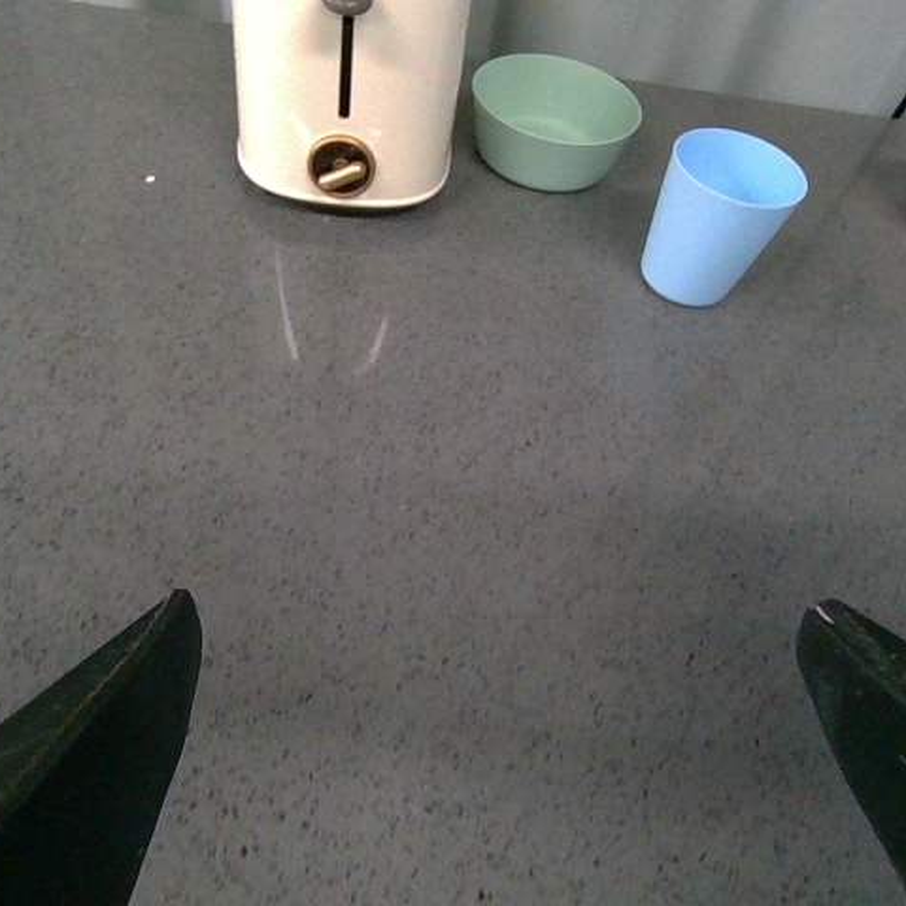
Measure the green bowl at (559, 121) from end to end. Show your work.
Actual size ≈ 11.3 cm
Edge pixels: (476, 123), (638, 123)
Size in pixels = 638 - 476 = 162 px
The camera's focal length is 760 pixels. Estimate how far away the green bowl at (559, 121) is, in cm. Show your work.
Distance from the camera = focal length * actual size / size in pixels = 760 * 11.3 / 162 = 53.0 cm
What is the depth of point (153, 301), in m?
0.410
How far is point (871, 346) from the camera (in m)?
0.464
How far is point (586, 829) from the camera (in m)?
0.266
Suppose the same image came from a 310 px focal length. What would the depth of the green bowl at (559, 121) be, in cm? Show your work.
Distance from the camera = focal length * actual size / size in pixels = 310 * 11.3 / 162 = 21.6 cm
